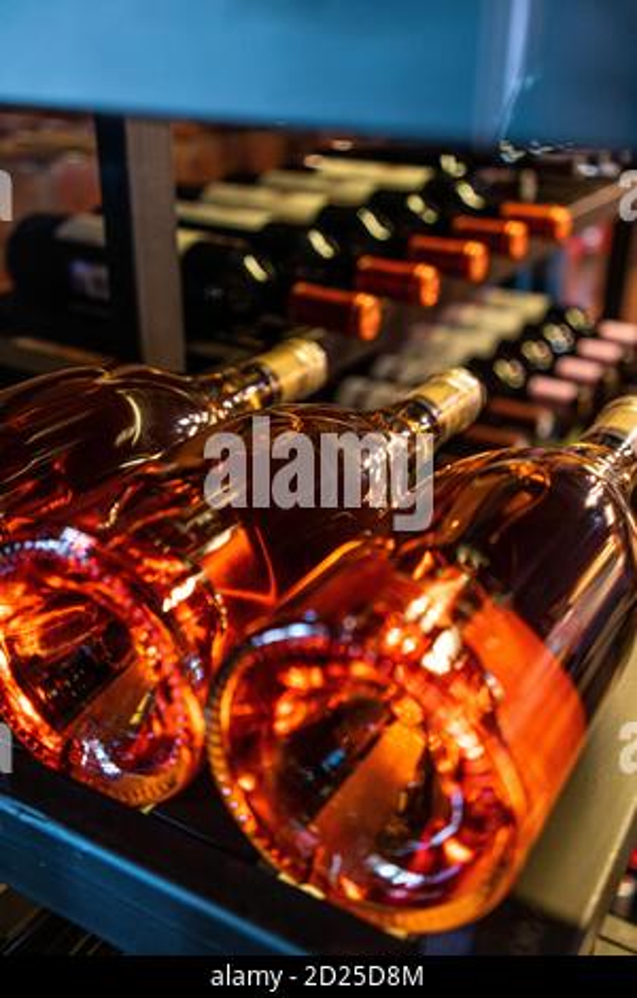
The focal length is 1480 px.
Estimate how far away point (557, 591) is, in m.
0.615
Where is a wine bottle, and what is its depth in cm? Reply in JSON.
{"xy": [202, 266], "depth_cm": 107.2}
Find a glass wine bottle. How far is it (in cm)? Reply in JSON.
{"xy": [461, 194], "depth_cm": 128.8}
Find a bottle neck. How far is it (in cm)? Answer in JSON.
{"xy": [266, 379], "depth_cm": 76.9}
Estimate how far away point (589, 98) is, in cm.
48.7
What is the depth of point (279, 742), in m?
0.610
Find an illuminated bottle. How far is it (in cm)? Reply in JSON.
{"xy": [315, 238], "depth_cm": 112.6}
